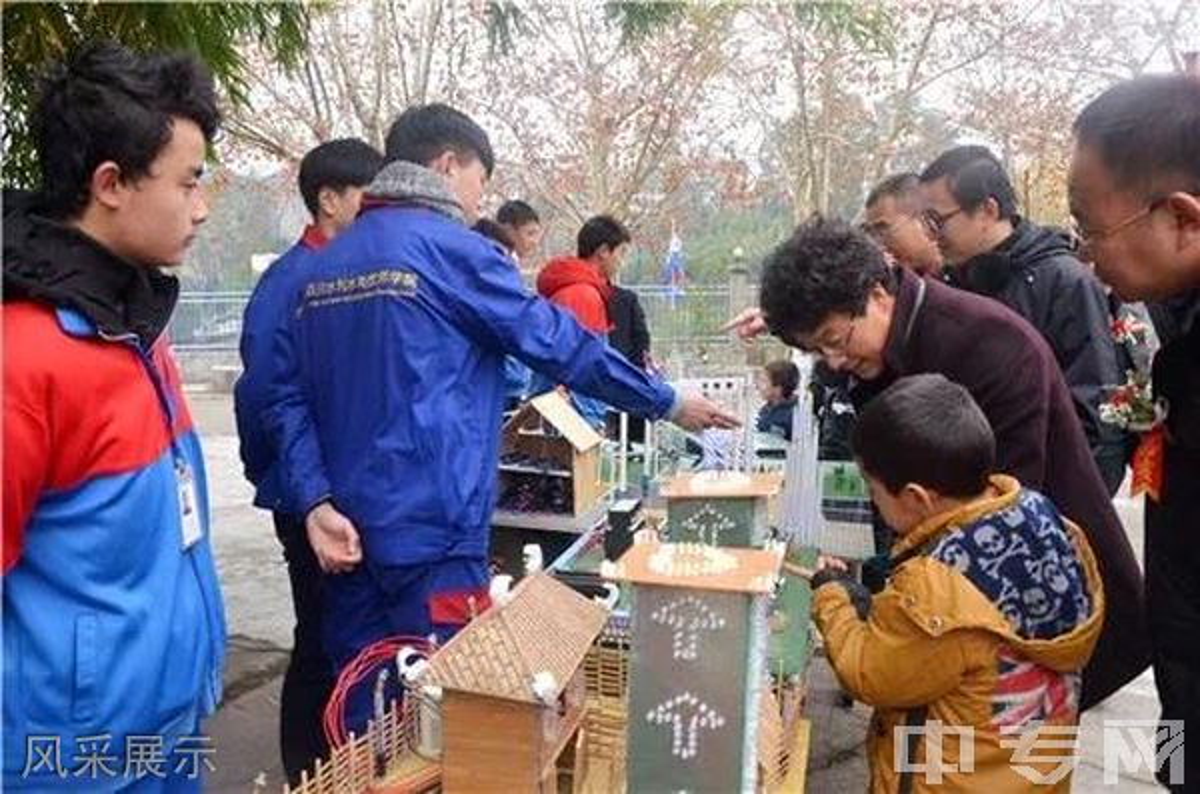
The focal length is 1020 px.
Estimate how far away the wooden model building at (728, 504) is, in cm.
180.2
